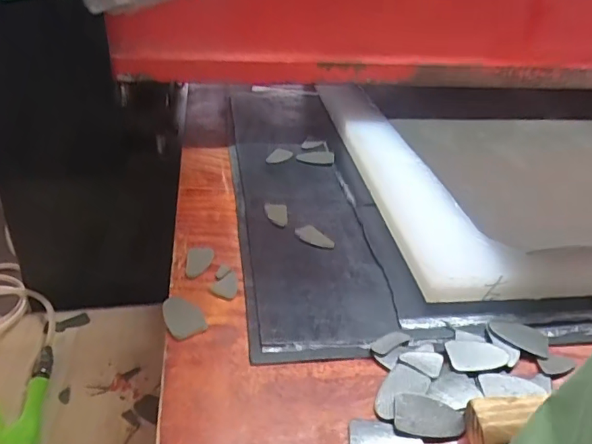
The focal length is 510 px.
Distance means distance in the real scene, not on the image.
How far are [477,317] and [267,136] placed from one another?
0.455 meters

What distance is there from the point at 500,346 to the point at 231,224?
0.280 m

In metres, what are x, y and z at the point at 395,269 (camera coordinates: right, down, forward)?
(0.092, 0.044, 0.469)

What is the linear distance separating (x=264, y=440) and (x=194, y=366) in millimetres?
80

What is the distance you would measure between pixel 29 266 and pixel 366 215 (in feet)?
1.761

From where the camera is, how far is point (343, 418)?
0.338 m

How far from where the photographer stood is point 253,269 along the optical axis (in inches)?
18.11

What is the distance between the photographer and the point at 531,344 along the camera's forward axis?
1.322ft

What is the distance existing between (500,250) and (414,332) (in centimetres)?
10.1

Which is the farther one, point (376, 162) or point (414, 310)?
point (376, 162)

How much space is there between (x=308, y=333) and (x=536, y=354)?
0.180 m

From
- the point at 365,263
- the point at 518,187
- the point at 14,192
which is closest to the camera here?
the point at 365,263

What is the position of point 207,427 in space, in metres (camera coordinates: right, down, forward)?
(-0.057, 0.132, 0.328)

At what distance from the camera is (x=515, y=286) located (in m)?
0.430

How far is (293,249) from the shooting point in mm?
493

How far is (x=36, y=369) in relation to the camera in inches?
26.03

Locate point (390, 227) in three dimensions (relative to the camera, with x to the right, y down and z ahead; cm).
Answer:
(10.0, 0.6, 53.7)

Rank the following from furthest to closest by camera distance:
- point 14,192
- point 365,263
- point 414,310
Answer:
point 14,192 → point 365,263 → point 414,310

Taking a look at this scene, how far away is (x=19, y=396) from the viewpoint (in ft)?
2.110

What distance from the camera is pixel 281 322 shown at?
1.328 feet

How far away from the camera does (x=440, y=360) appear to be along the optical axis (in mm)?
377

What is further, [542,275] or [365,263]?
[365,263]

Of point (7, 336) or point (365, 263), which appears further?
point (7, 336)
